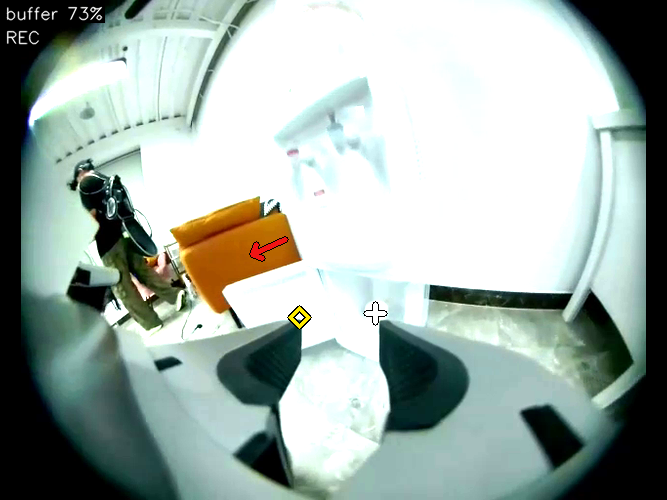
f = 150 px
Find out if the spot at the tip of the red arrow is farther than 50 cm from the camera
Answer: Yes.
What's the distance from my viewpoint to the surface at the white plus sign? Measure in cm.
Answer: Its depth is about 51.8 cm.
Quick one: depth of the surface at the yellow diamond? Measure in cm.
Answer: The surface at the yellow diamond sits about 47.8 cm away.
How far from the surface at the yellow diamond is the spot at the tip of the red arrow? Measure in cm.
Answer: I'd say 55.6 cm.
